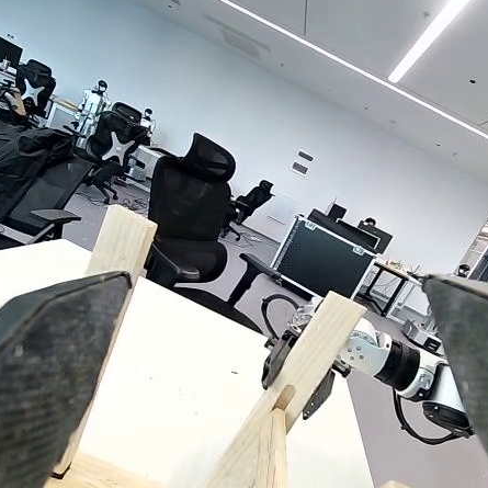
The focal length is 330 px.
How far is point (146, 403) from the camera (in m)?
0.422
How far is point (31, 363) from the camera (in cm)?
5.8
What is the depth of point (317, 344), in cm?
25.3
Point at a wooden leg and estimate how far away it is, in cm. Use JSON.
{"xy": [309, 361], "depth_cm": 25.4}
